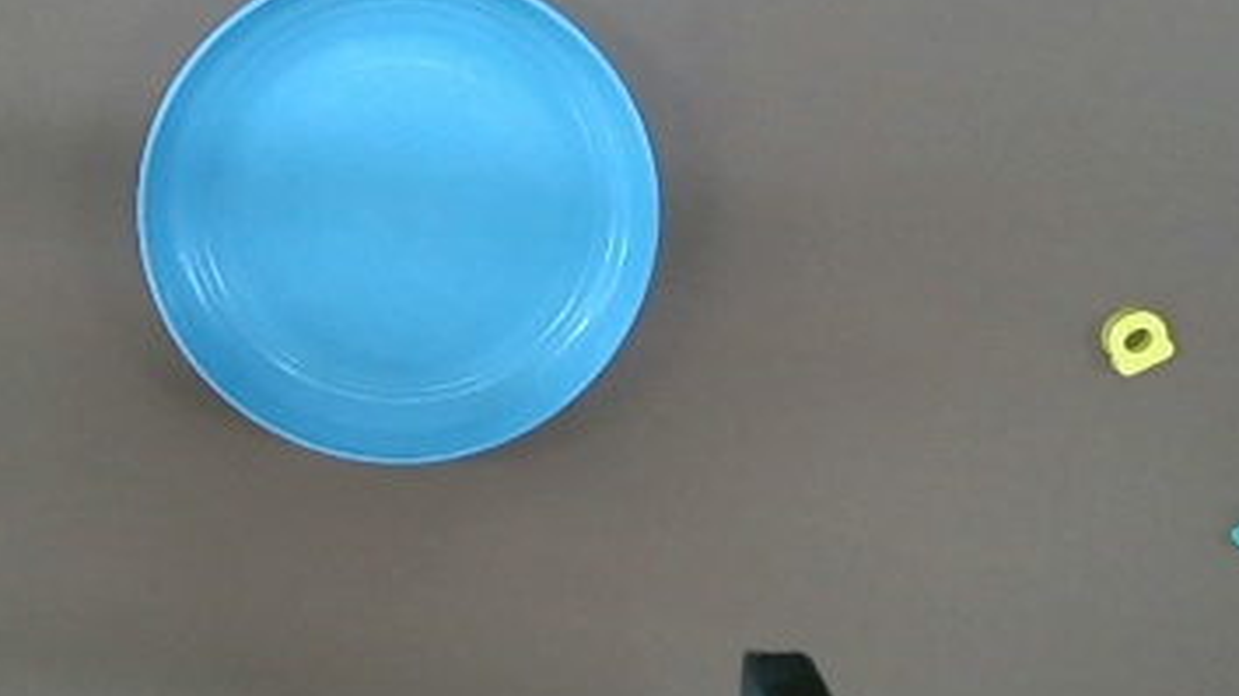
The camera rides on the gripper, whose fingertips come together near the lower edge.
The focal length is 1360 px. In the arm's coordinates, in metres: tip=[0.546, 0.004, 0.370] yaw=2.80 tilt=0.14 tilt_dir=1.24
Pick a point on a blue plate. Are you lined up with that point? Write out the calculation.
Blue plate: pixel (400, 190)
Going straight down, the gripper lands at: (402, 111)
Error right in the image ≈ -0.002 m
Error up in the image ≈ -0.031 m
Image right, in the arm's axes = (cos(yaw), sin(yaw)) = (cos(2.80), sin(2.80)) = (-0.942, 0.335)
Image up, in the arm's axes = (-sin(yaw), cos(yaw)) = (-0.335, -0.942)
Move = error right * image right + error up * image up = -0.002 * (-0.942, 0.335) + (-0.031) * (-0.335, -0.942) = (0.012, 0.029) m
Target = tip + move = (0.546, 0.004) + (0.012, 0.029) = (0.558, 0.033) m
Length of the move = sqrt(0.012^2 + 0.029^2) = 0.031 m
Lined up (within 0.02 m)? 0.031 >= 0.02, so no
